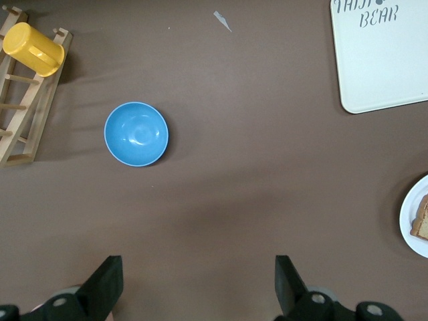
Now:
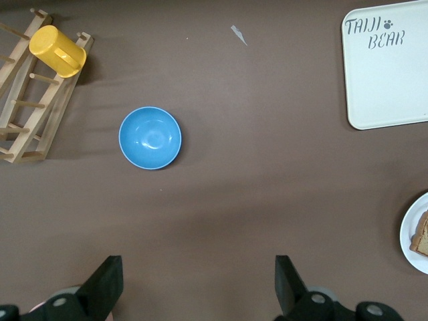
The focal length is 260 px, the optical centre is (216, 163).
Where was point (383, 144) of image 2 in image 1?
[379, 127]
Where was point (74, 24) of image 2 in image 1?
[51, 20]
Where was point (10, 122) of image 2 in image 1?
out of view
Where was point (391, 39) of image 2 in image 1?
[384, 16]
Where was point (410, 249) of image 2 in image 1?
[411, 234]
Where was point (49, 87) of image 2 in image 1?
[29, 88]
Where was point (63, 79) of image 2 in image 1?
[43, 78]
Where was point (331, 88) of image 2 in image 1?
[322, 72]
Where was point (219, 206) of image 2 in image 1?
[212, 200]
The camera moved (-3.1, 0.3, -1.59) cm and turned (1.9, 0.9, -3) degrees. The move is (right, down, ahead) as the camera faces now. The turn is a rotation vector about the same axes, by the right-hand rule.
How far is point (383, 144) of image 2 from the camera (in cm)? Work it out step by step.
Match in image 1: (379, 127)
Lens distortion: small
Corrected for the turn = (379, 127) rotated by (-1.9, -0.9, 3) degrees = (374, 144)
Parallax in x = 374 − 383 = -9 px, too small to triangulate
Estimated depth ≈ 60.3 cm
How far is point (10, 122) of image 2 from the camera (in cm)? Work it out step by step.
Match in image 1: out of view, so can't triangulate
Estimated depth ≈ 58.0 cm
